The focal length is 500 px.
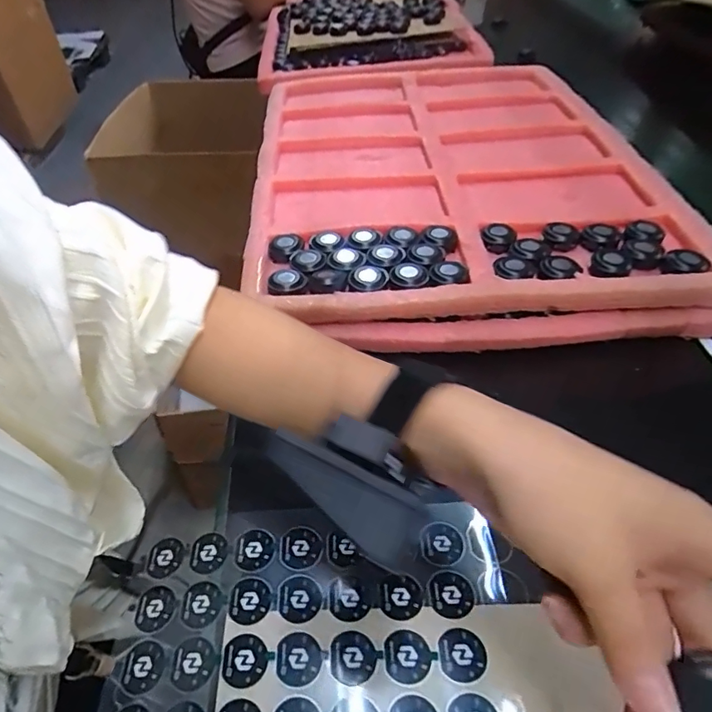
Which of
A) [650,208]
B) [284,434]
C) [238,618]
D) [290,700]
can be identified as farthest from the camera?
[650,208]

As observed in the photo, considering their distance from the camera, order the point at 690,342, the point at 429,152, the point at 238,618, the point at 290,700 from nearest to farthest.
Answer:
the point at 290,700
the point at 238,618
the point at 690,342
the point at 429,152

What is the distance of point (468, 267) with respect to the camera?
404 mm

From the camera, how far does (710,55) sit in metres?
0.77

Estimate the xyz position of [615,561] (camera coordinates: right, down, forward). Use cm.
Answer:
(8.5, 6.8, 17.0)

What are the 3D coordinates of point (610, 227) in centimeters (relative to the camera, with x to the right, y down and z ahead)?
(20.6, -10.4, 43.0)

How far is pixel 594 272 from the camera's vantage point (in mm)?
389

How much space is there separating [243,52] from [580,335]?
1.45 m

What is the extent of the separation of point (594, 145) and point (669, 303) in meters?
0.24

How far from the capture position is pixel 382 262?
409 mm

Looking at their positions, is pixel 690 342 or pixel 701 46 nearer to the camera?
pixel 690 342

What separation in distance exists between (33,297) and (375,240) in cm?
28.9

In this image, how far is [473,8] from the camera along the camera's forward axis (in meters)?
1.05

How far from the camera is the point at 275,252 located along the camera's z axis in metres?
0.43

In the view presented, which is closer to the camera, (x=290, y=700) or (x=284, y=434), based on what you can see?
(x=284, y=434)

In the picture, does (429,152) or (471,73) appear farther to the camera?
(471,73)

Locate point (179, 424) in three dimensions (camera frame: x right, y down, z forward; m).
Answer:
(-0.321, 0.125, 0.883)

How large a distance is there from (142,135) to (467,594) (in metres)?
1.38

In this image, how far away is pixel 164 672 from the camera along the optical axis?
24.5 centimetres

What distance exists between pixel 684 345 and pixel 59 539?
45.2cm

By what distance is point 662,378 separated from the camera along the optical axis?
1.347ft

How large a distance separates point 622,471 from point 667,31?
1063mm

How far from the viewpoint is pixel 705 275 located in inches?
15.05
